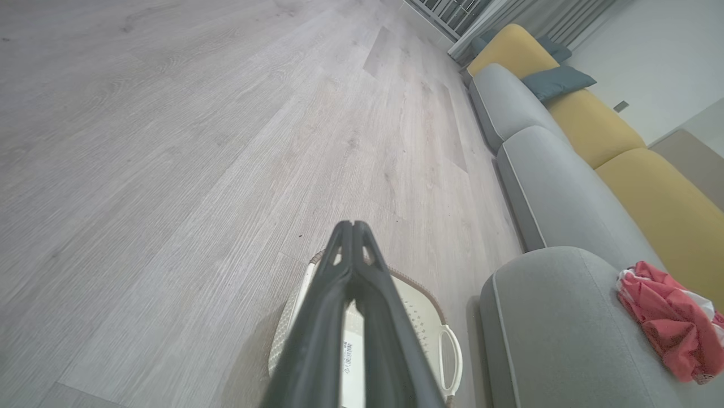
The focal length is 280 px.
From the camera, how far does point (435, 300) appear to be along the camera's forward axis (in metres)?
0.541

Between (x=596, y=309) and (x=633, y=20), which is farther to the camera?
(x=633, y=20)

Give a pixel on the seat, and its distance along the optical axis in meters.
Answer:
(559, 328), 0.570 meters

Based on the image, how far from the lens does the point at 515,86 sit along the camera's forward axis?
2.173 metres

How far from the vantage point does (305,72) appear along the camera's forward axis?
3.703 ft

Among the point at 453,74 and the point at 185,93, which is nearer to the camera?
the point at 185,93

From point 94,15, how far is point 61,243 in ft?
2.197

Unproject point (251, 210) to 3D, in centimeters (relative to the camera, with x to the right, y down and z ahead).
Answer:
(-24.2, 3.5, 61.7)

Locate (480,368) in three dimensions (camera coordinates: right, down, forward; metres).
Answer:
(0.318, 0.456, 0.711)

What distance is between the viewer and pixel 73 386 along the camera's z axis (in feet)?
1.062

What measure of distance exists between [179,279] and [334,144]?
61.8 cm

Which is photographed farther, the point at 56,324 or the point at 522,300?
the point at 522,300

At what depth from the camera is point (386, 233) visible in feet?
2.699

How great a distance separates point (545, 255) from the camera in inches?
27.50

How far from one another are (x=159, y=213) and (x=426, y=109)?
1571 mm

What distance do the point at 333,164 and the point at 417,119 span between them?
0.845 meters

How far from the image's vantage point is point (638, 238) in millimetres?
1147

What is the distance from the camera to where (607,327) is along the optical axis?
1.686 feet

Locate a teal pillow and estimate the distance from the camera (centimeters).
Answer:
(557,81), 247.0 centimeters
